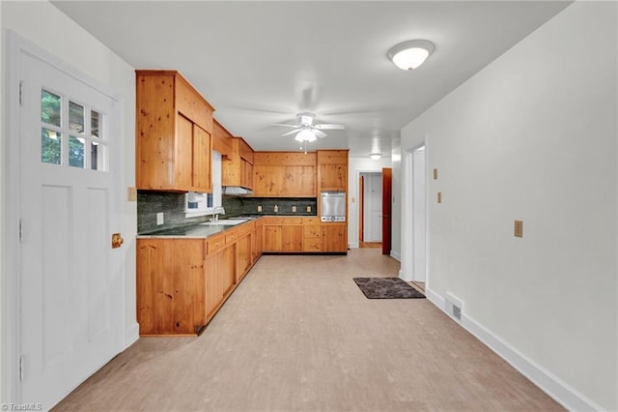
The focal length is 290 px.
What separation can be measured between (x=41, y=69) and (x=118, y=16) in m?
0.56

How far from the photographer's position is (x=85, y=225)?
2.06m

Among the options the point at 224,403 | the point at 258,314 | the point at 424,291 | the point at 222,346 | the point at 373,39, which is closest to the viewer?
the point at 224,403

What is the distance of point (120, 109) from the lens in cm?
244

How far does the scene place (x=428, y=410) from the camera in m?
1.72

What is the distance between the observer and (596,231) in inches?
63.4

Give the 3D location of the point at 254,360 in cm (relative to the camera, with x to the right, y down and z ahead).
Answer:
(-42, 119, 226)

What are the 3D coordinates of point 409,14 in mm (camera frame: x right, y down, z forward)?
(625, -1187, 1817)

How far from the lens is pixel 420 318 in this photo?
10.1 ft

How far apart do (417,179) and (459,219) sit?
1619mm

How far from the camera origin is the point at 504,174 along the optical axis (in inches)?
91.7

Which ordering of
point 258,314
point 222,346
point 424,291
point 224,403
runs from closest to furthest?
1. point 224,403
2. point 222,346
3. point 258,314
4. point 424,291

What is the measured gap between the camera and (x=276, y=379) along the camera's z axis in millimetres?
2016

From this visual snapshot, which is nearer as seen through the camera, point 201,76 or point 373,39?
point 373,39

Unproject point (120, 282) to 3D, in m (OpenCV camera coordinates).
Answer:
(-1.56, 0.63, 2.42)

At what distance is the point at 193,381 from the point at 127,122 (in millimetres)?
2155

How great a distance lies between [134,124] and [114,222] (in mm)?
924

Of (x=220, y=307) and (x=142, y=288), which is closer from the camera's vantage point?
(x=142, y=288)

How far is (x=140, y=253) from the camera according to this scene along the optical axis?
265 centimetres

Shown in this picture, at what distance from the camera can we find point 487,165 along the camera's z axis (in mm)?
2549

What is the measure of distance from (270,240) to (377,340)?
4.33 m

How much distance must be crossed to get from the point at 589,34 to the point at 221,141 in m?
4.23
